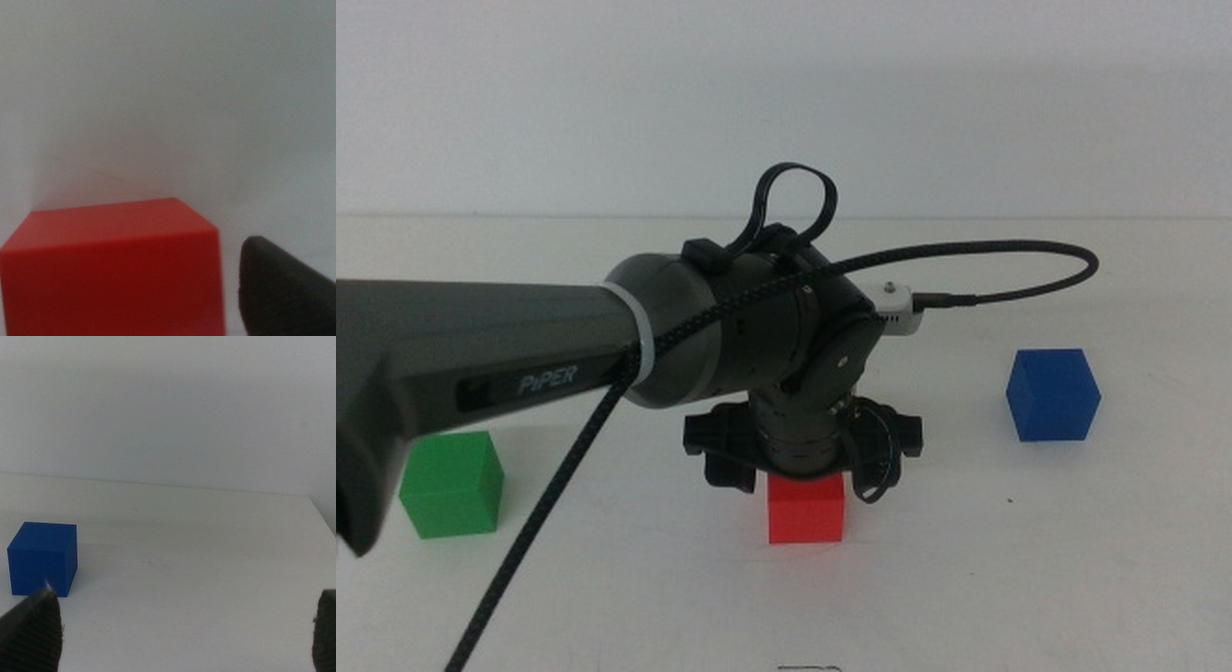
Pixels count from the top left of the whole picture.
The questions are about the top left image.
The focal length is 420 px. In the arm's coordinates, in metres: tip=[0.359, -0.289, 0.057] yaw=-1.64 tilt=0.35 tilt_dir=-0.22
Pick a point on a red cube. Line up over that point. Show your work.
Red cube: at (109, 276)
Where the gripper would land: (122, 271)
Error right in the picture ≈ -0.005 m
Error up in the picture ≈ 0.004 m
Picture right, in the arm's axes = (cos(yaw), sin(yaw)) = (cos(-1.64), sin(-1.64)) = (-0.069, -0.998)
Picture up, in the arm's axes = (-sin(yaw), cos(yaw)) = (0.998, -0.069)
Move = error right * picture right + error up * picture up = -0.005 * (-0.069, -0.998) + 0.004 * (0.998, -0.069) = (0.004, 0.005) m
Target = tip + move = (0.359, -0.289) + (0.004, 0.005) = (0.363, -0.284) m
Distance to move = sqrt(0.004^2 + 0.005^2) = 0.006 m
Already lined up (within 0.02 m)? 0.006 < 0.02, so yes
